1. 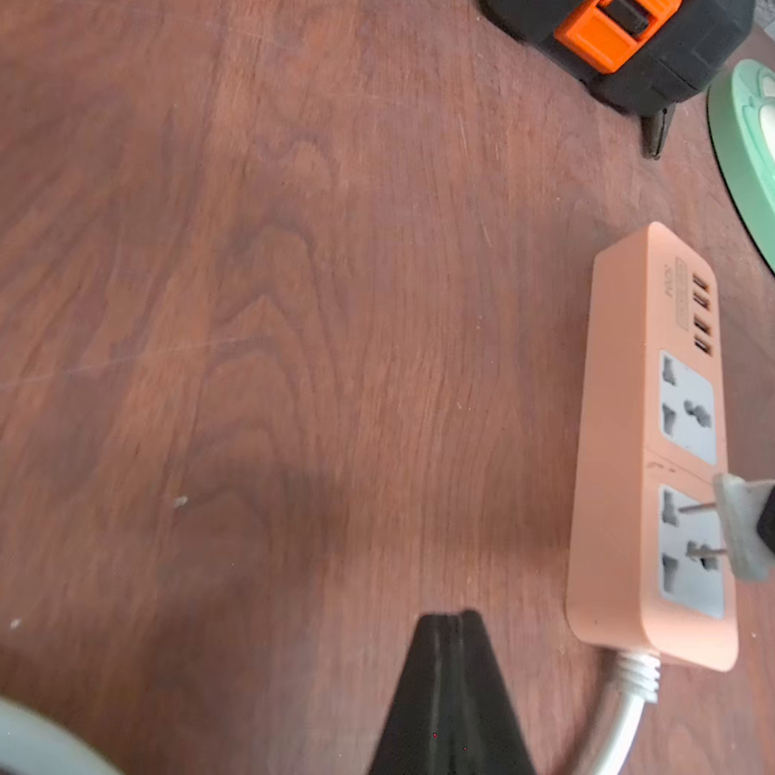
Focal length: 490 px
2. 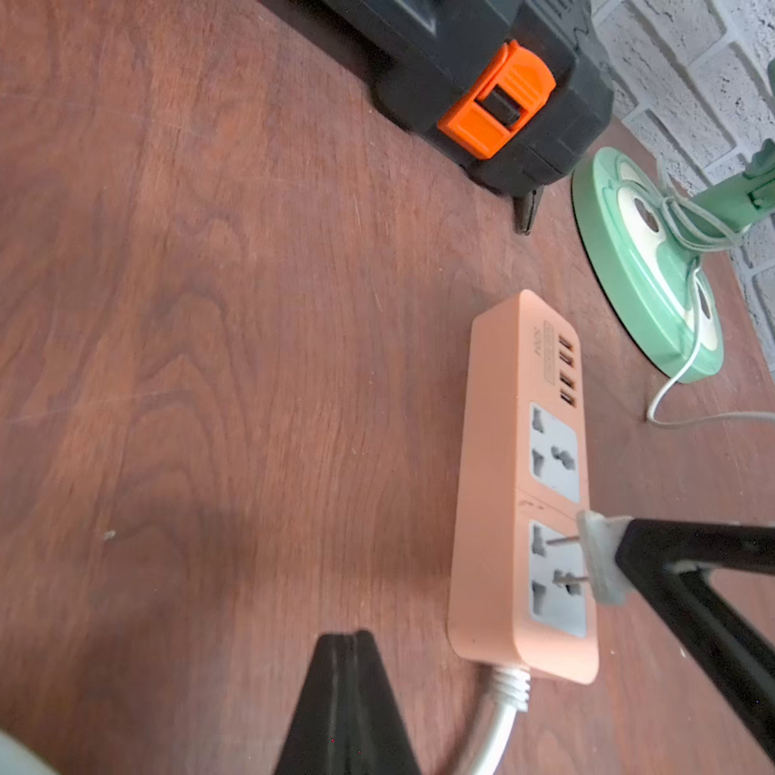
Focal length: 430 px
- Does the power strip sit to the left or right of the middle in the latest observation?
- right
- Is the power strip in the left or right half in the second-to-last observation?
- right
